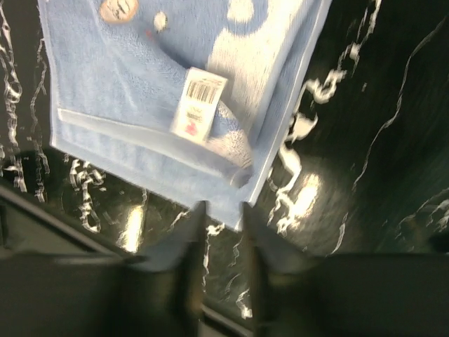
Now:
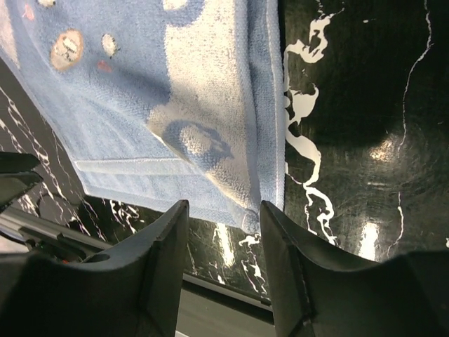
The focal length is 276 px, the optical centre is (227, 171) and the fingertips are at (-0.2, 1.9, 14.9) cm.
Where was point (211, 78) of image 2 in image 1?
[242, 82]
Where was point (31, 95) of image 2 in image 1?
[46, 30]
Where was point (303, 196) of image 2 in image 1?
[274, 200]
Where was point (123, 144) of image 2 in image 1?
[126, 108]
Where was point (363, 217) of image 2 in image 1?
[314, 228]
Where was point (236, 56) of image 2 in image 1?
[270, 73]
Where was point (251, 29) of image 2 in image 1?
[289, 59]
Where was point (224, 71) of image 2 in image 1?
[255, 80]
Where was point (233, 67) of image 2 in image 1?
[264, 79]
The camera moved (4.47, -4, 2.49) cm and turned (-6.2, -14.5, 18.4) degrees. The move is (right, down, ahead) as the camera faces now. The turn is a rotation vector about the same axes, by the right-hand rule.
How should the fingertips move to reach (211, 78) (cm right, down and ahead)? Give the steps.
Same point in image 1: (242, 82)
Lens distortion: small
Without the rotation = (242, 82) rotated by (6.2, 14.5, -18.4) degrees = (279, 32)
Shift in x = 279 - 211 = 68 px
Pixels from centre = 279 - 227 = 52 px
Depth = (focal length × move right - pixels from centre × move ahead) / shift = (276 × 4.47 - 52 × 2.49) / 68 = (1233.72 - 129.48) / 68 = 1104.24 / 68 = 16.2 cm
Right of the camera = (x - centre x) × depth / focal length = (211 - 227) × 16.2 / 276 = -0.9 cm
Down from the camera = (y - centre y) × depth / focal length = (78 - 171) × 16.2 / 276 = -5.5 cm
From the fingertips = (right, down, depth) - fingertips = (-0.9, -5.5, 16.2) - (-0.2, 1.9, 14.9) = (-0.7, -7.4, 1.3) cm
Between the fingers? no
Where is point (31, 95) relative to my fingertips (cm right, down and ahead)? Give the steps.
Same point in image 1: (46, 30)
Lens distortion: small
Without the rotation = (46, 30) rotated by (6.2, 14.5, -18.4) degrees = (92, 63)
Shift in x = 92 - 31 = 61 px
Pixels from centre = 92 - 227 = -135 px
Depth = (focal length × move right - pixels from centre × move ahead) / shift = (276 × 4.47 - (-135) × 2.49) / 61 = (1233.72 - (-336.15)) / 61 = 1569.87 / 61 = 25.7 cm
Right of the camera ≈ -18.5 cm
Down from the camera ≈ -7.2 cm
From the fingertips = (right, down, depth) - fingertips = (-18.5, -7.2, 25.7) - (-0.2, 1.9, 14.9) = (-18.3, -9.1, 10.8) cm
Between the fingers? no
